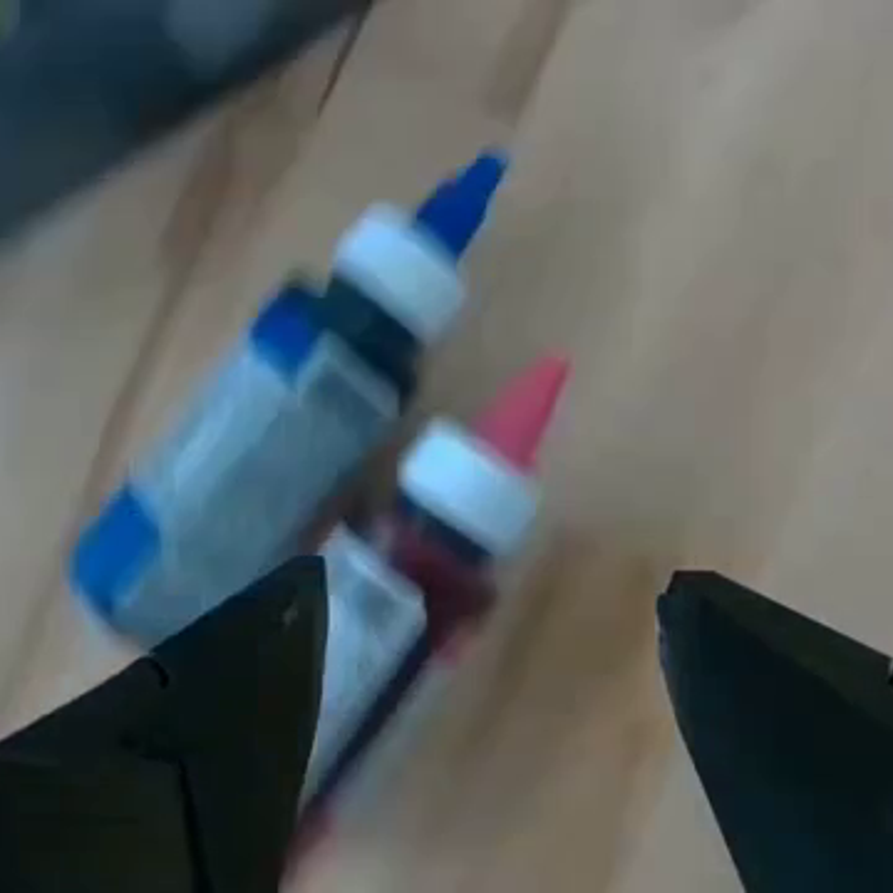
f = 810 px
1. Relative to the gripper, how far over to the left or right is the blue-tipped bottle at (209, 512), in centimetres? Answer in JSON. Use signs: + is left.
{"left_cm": 5.0}
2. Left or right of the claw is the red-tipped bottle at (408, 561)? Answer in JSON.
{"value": "left"}
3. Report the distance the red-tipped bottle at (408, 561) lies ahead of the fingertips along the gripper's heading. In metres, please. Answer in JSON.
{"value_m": 0.036}
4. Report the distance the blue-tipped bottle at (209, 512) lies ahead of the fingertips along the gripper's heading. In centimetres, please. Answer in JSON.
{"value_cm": 4.1}
